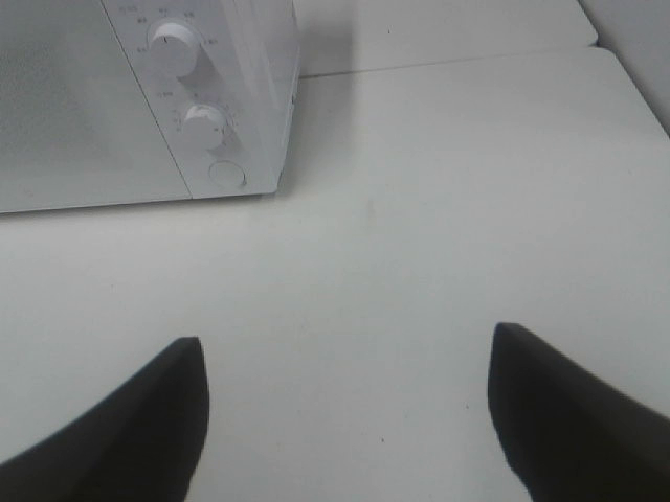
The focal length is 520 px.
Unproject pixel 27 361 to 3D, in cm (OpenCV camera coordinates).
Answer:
(-25.8, 10.9, 44.4)

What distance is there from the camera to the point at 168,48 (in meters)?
0.409

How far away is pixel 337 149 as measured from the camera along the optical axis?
1.987 feet

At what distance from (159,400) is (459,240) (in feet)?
1.417

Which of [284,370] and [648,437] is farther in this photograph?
[284,370]

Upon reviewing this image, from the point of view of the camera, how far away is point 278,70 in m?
0.567

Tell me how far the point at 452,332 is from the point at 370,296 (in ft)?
0.251

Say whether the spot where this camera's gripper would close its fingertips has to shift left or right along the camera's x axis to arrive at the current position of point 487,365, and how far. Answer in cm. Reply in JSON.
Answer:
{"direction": "right", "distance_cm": 3.3}

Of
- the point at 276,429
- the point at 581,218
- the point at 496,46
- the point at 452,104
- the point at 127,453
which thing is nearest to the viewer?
the point at 127,453

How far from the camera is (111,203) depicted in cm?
56.3

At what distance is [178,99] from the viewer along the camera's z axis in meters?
0.462

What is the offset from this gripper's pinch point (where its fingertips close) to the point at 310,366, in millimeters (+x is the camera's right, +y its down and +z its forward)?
(-20, 76, 296)

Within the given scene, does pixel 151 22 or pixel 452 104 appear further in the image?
pixel 452 104

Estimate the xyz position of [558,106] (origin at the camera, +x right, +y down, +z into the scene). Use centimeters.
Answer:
(26.4, -14.9, 62.3)

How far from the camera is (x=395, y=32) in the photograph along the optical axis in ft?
2.559

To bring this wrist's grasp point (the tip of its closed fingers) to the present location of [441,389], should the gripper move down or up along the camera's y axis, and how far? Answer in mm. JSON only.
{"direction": "down", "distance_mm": 87}

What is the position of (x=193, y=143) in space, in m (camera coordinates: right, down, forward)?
(-0.129, -0.080, 0.476)

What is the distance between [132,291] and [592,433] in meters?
0.461

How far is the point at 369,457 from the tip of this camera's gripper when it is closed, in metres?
0.275

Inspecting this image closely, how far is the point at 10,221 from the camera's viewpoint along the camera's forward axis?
0.570 meters

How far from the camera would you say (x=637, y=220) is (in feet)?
1.618

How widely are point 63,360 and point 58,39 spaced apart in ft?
0.863

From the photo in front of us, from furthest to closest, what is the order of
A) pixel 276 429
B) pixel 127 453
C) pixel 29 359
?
1. pixel 29 359
2. pixel 276 429
3. pixel 127 453

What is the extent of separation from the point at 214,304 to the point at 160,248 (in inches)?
3.85

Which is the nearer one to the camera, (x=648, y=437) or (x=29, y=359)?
(x=648, y=437)

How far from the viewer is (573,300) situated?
0.438 meters

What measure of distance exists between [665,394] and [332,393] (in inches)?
9.40
